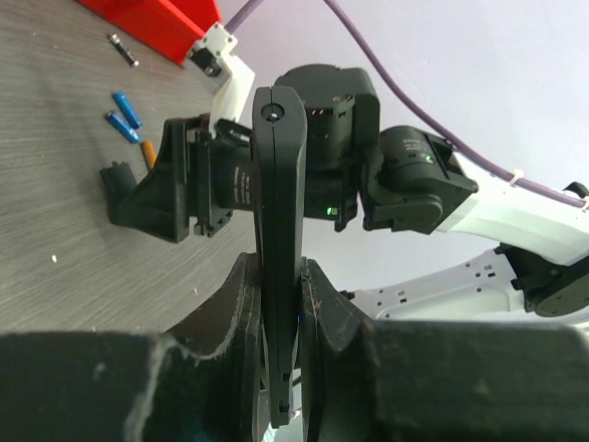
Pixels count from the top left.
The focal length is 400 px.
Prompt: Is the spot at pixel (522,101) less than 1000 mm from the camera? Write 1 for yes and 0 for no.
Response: 1

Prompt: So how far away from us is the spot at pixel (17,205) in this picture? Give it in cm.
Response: around 26.8 cm

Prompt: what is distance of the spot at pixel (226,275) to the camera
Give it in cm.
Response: around 53.7 cm

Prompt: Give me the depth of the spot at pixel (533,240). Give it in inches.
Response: around 14.6 in

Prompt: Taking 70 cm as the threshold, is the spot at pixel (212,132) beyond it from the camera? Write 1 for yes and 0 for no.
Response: 0

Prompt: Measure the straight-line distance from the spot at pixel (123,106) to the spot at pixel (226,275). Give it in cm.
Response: around 24.8 cm

